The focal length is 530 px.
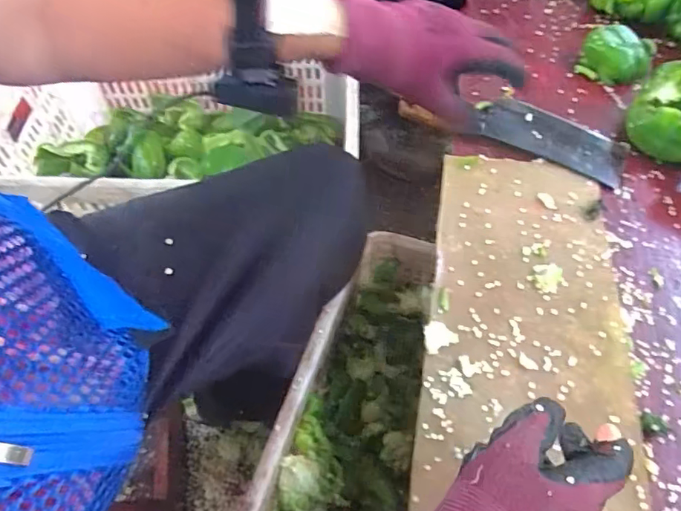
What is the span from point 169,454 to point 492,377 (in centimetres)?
52.0

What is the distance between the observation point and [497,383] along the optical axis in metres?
0.449

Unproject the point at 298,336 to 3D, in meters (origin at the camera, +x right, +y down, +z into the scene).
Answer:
(-0.042, 0.082, 0.539)

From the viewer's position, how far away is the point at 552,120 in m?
0.602

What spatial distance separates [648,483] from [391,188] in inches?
26.81

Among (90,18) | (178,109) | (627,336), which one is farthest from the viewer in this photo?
(178,109)

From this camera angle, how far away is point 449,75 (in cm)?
40.4

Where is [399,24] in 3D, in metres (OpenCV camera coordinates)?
(0.044, -0.170, 0.386)

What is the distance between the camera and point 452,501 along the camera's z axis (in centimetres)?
28.2

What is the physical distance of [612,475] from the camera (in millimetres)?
303

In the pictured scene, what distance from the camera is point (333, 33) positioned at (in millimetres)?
372

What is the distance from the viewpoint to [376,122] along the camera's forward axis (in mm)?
953

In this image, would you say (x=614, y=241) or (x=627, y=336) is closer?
(x=627, y=336)

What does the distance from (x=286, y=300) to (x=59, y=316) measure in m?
0.252

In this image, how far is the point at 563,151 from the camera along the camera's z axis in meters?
0.579

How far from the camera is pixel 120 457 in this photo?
28.2cm

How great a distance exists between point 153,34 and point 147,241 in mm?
170

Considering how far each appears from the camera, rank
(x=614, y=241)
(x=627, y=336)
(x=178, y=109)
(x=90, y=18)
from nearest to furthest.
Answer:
1. (x=90, y=18)
2. (x=627, y=336)
3. (x=614, y=241)
4. (x=178, y=109)

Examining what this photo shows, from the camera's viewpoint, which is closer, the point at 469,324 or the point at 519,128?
the point at 469,324

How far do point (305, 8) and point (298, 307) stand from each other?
0.892ft

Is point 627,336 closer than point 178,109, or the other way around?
point 627,336

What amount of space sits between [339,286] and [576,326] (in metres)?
0.239

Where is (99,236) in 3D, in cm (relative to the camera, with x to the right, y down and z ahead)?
(-19.9, -1.6, 45.4)
